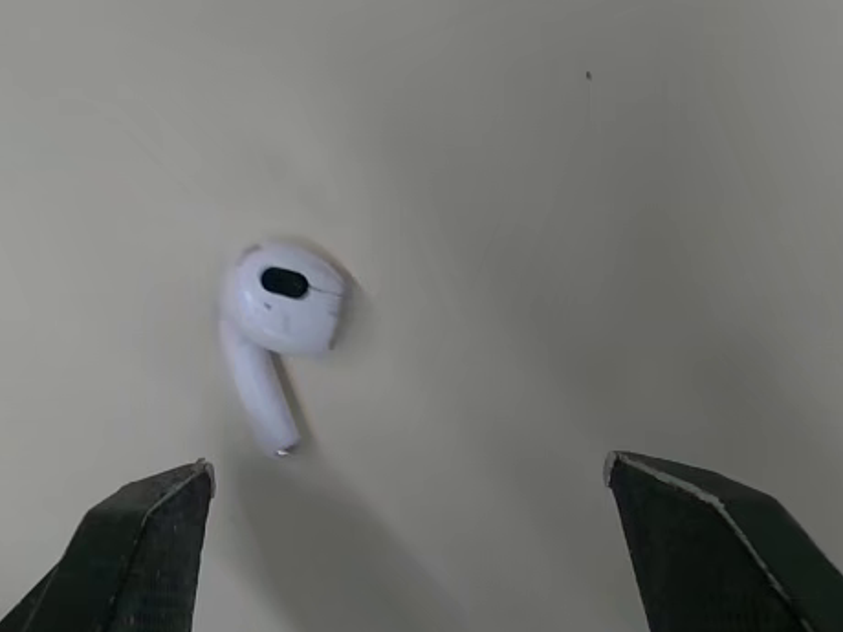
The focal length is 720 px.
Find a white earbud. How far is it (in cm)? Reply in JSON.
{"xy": [281, 294], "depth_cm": 10.1}
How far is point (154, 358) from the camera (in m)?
0.107
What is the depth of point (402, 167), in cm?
9.9
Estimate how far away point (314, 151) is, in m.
0.099
